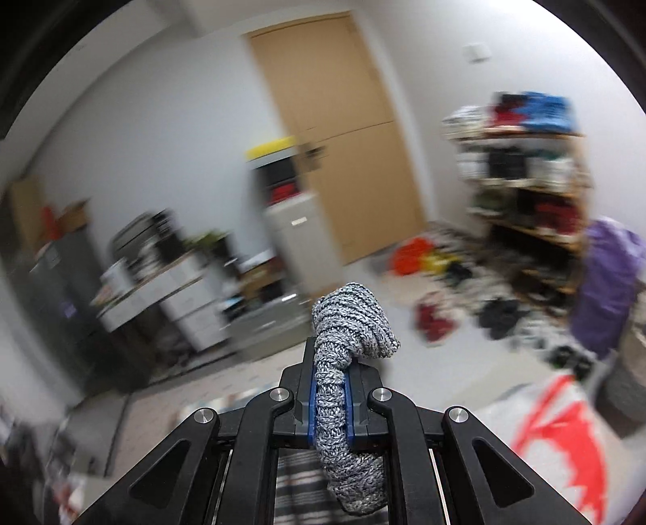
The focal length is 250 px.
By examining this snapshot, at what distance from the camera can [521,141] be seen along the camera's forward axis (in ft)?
2.054

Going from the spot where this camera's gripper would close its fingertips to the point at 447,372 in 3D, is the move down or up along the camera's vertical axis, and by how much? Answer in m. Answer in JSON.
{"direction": "down", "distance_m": 0.333}

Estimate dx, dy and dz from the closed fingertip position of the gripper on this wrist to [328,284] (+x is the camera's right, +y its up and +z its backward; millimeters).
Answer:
(-14, 12, -1324)

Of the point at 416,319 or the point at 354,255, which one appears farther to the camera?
the point at 354,255

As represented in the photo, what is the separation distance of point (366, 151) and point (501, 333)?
145.4 centimetres

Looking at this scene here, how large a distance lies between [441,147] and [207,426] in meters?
1.792

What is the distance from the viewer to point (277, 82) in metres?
1.278

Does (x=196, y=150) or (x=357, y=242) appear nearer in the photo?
(x=196, y=150)

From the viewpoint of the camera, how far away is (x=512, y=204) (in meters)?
0.841

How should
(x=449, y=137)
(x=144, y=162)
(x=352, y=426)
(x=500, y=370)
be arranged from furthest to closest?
(x=144, y=162) > (x=449, y=137) > (x=500, y=370) > (x=352, y=426)

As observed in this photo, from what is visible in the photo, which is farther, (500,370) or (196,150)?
(196,150)

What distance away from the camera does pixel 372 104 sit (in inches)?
57.72

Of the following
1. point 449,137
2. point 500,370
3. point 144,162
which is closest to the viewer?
point 500,370

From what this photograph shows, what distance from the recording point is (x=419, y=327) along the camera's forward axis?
114.6 cm

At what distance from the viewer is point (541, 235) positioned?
0.706 meters

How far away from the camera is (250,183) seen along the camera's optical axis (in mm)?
1548

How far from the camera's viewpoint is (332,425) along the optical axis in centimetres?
8.2

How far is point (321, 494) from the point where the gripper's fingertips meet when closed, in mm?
405

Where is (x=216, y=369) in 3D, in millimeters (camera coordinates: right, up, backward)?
(-737, -572, -1414)

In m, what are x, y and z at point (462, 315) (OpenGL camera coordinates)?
(0.641, -0.170, -1.087)

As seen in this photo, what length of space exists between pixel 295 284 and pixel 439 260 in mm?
841

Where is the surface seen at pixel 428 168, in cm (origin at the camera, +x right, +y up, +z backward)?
(73.9, 85.5, -166.3)

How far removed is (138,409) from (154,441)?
454 millimetres

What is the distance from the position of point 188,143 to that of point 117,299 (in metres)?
1.161

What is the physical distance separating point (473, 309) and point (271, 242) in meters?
1.380

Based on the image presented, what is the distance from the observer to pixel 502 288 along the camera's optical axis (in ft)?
3.357

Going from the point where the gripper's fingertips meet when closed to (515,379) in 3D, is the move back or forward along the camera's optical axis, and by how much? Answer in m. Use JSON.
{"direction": "forward", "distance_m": 0.562}
